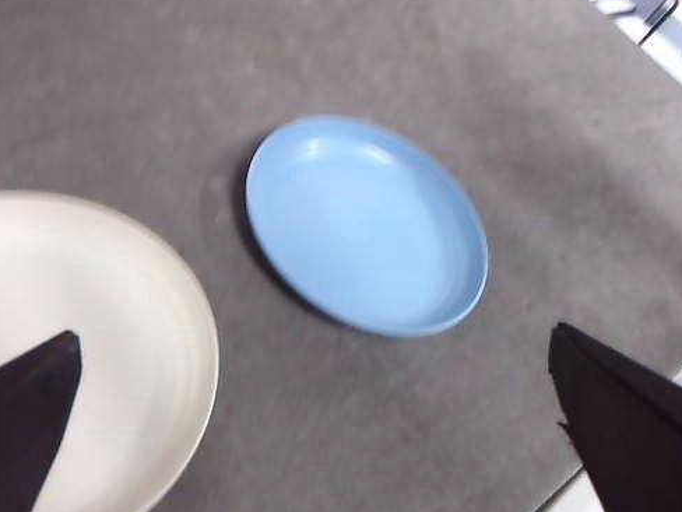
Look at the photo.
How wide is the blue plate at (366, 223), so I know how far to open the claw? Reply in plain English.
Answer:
It's about 20.0 cm across.
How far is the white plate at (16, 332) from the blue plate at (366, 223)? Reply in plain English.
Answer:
Somewhere around 26.2 cm.
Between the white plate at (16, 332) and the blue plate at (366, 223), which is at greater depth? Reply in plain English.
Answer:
The blue plate, I'd say.
